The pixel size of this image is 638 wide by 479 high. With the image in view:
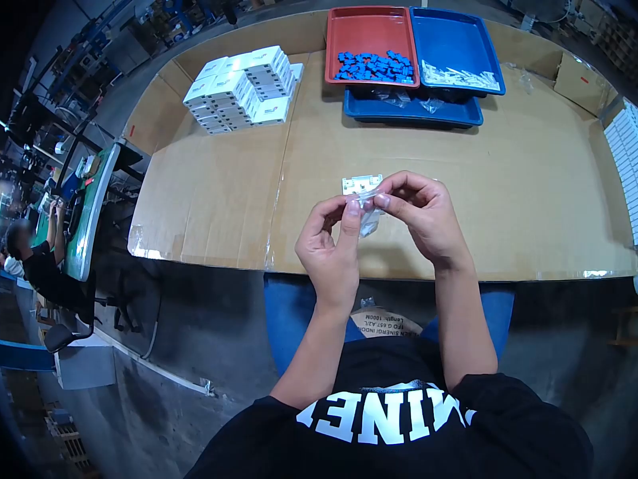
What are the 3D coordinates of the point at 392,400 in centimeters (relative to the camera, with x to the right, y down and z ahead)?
(9.8, 22.3, 27.8)

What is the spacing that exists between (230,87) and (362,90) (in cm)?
34.5

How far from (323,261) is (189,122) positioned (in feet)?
2.619

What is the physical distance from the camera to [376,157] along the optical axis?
1.749ft

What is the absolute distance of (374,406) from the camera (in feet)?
0.920

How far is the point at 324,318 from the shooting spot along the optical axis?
0.297 metres

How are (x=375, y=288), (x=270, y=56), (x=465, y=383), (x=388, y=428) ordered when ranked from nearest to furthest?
(x=388, y=428) < (x=465, y=383) < (x=270, y=56) < (x=375, y=288)

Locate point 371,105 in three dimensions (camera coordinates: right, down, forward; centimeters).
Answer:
(13.2, -35.4, 56.6)

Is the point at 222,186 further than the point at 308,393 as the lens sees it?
Yes

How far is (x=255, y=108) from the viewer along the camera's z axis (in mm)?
635

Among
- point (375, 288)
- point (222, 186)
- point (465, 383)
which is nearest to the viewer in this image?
point (465, 383)

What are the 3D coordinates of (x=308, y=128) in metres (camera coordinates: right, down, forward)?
(-0.032, -0.291, 0.603)

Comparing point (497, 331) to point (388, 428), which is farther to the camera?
point (497, 331)

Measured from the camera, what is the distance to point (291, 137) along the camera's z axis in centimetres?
61.0

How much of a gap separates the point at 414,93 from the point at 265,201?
0.495 m

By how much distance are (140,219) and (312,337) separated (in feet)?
2.424

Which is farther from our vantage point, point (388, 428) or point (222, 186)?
point (222, 186)

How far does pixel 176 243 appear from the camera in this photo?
60.6 cm

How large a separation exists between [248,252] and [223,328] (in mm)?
968

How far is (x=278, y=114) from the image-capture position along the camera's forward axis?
61.8 cm

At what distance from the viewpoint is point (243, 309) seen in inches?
49.93

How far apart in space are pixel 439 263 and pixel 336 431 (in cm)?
26.4

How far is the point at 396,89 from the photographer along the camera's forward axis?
54.8cm
